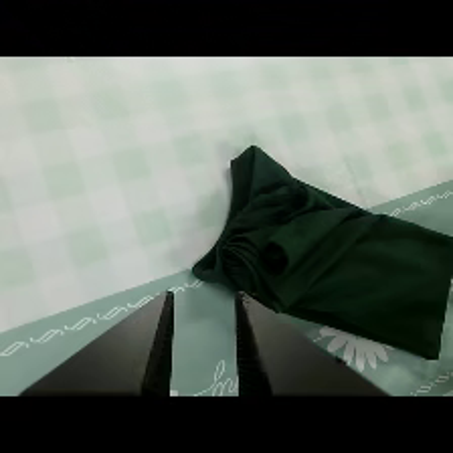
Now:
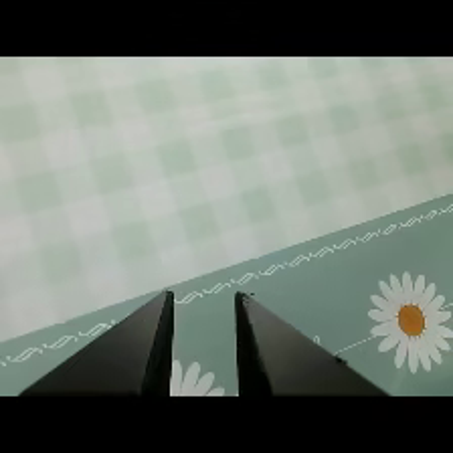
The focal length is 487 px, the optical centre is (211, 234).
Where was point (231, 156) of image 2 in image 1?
[183, 164]
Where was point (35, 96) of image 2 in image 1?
out of view
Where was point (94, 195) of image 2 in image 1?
[45, 201]
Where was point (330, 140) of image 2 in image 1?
[279, 148]
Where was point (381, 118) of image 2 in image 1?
[327, 128]
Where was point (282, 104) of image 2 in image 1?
[232, 113]
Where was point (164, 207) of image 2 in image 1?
[117, 213]
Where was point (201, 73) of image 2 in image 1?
[153, 83]
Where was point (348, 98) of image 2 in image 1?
[296, 108]
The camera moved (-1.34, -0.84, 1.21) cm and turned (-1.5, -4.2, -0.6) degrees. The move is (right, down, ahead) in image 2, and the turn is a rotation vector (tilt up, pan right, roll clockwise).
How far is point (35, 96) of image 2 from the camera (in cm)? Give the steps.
Same point in image 1: out of view, so can't triangulate
Depth ~ 52.2 cm
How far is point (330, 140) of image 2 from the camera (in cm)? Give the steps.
Same point in image 1: (279, 148)
Lens distortion: small
Corrected for the turn = (279, 148) rotated by (1.5, 4.2, 0.6) degrees = (317, 134)
Disparity in x = 317 - 330 = -13 px
Pixels from centre = 317 - 211 = 106 px
Depth = (focal length * move right - pixels from centre * move ahead) / disparity = (487 * (-1.34) - 106 * 1.21) / (-13) = (-652.58 - 128.26) / (-13) = -780.84 / (-13) = 60.1 cm
